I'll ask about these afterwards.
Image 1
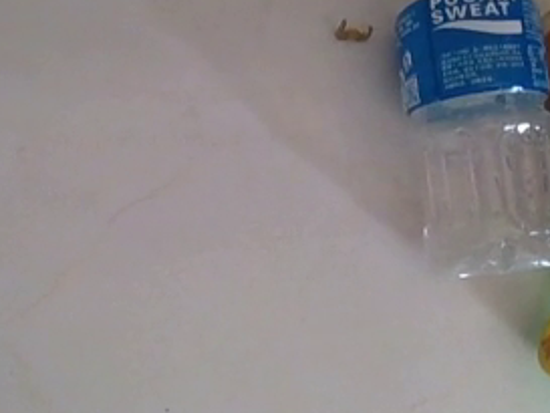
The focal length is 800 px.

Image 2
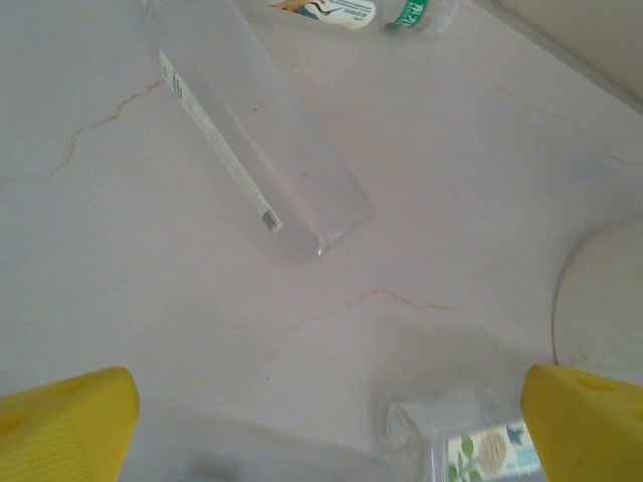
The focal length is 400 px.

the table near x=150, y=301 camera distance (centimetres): 24
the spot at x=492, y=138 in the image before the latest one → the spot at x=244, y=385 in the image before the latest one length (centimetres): 14
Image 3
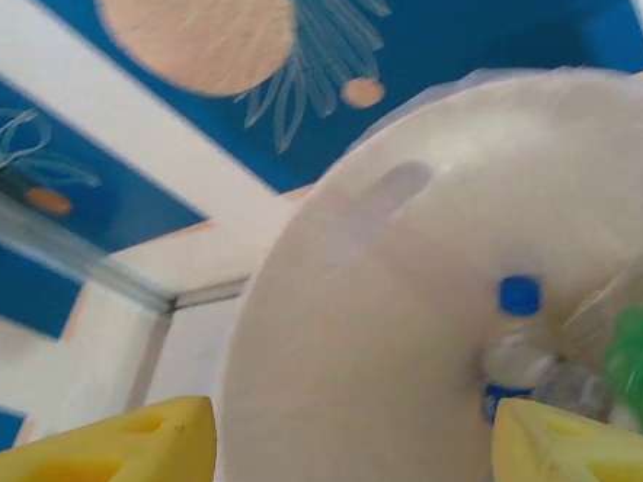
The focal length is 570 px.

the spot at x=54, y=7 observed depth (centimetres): 49
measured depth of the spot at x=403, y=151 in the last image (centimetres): 33
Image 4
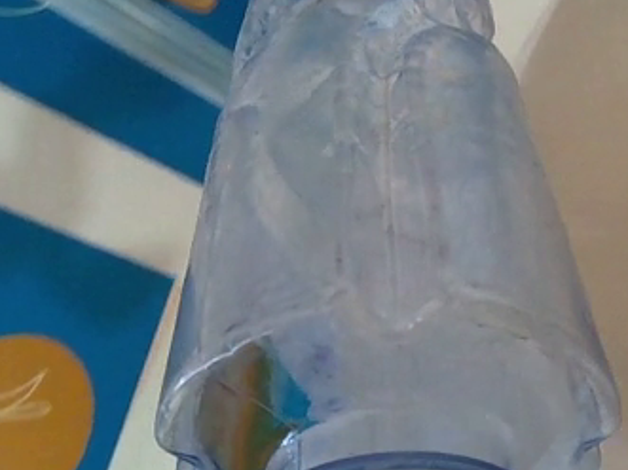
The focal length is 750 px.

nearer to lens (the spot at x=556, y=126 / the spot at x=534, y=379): spot at x=534, y=379
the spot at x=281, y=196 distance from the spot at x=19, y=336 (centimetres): 71
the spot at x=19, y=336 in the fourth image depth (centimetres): 75
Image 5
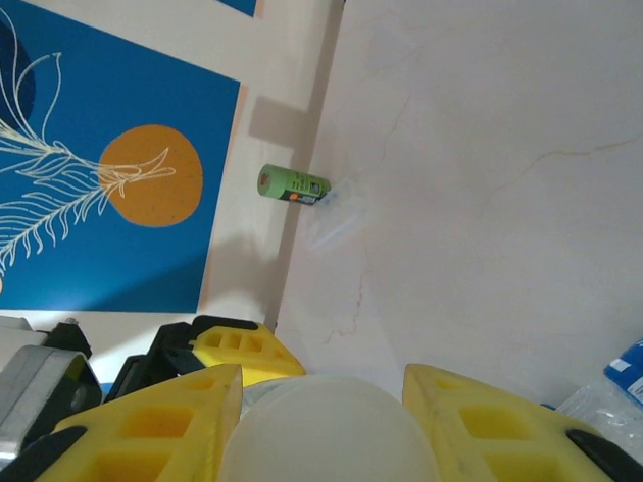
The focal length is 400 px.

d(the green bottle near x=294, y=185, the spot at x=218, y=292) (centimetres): 26
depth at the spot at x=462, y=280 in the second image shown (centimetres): 31
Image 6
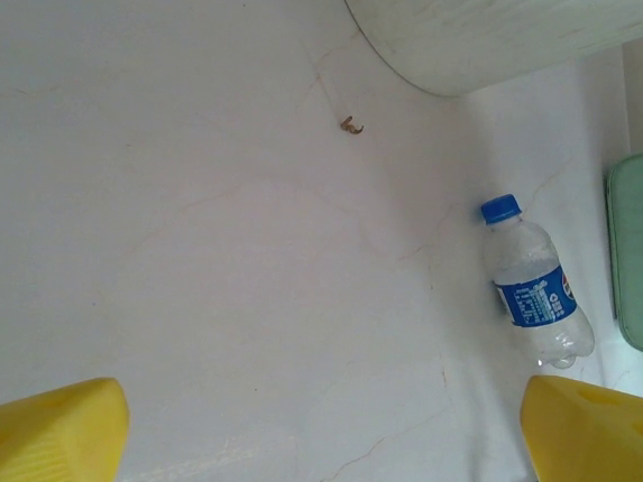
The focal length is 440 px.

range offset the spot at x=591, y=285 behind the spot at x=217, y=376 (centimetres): 28
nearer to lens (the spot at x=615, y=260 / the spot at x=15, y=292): spot at x=15, y=292
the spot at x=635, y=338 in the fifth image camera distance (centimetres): 30
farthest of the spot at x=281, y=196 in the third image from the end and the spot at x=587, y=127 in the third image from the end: spot at x=587, y=127 in the third image from the end
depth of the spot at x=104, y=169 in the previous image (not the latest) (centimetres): 59
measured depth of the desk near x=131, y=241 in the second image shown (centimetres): 25
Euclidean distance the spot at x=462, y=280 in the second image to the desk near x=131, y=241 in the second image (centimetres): 24
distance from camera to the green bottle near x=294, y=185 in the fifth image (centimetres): 61
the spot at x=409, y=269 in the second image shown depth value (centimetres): 30
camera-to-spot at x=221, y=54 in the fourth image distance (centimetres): 86
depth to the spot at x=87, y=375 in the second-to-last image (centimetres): 18
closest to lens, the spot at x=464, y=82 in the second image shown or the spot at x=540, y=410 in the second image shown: spot at x=540, y=410 in the second image shown
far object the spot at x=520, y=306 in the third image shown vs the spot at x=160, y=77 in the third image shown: spot at x=160, y=77 in the third image shown
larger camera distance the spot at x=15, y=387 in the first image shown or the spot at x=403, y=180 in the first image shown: spot at x=403, y=180 in the first image shown
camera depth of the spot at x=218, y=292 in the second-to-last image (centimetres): 73
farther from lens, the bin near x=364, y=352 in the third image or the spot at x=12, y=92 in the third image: spot at x=12, y=92 in the third image
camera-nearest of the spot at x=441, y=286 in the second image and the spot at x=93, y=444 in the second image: spot at x=93, y=444 in the second image
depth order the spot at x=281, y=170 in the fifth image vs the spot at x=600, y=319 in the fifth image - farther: spot at x=281, y=170 in the fifth image
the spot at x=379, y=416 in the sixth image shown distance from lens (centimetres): 32
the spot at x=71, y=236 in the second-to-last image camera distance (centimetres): 58
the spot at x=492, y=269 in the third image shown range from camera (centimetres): 41
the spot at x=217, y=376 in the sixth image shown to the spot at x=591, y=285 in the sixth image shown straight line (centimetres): 47
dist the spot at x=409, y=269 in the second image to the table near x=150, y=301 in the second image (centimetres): 18
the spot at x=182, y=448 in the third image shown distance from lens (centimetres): 8
